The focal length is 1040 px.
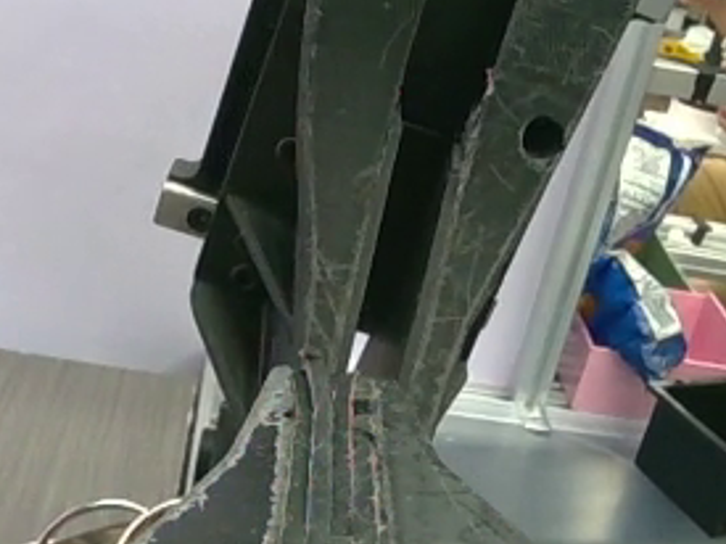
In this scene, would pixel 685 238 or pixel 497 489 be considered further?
pixel 685 238

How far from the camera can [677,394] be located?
87.8 cm

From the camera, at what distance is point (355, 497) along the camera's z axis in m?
0.10

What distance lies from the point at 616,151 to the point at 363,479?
79.1 cm

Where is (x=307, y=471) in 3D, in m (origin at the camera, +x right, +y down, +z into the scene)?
(-0.006, 0.021, 0.109)

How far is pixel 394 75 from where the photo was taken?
0.584 feet

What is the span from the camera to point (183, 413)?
83.7 cm

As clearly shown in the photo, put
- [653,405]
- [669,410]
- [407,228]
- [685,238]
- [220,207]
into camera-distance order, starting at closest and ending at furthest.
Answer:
[407,228] → [220,207] → [669,410] → [653,405] → [685,238]

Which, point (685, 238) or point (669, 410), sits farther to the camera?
point (685, 238)

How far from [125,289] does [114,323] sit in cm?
3.4

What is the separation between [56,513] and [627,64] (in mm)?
542

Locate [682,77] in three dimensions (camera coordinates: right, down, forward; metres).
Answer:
(0.291, -0.177, 0.944)

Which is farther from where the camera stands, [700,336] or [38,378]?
[700,336]

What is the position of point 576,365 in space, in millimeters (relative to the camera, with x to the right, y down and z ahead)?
(197, 86, 955)

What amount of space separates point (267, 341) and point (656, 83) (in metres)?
0.82

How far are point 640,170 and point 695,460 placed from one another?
0.858 feet

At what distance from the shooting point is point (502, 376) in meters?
0.95

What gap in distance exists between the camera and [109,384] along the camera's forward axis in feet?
2.79

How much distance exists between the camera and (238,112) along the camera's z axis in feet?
0.72

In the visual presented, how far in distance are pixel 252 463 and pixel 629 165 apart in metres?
0.85

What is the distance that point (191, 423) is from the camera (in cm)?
83.1

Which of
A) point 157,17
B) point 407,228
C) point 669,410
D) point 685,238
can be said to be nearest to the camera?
point 407,228

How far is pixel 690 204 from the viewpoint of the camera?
1534 mm
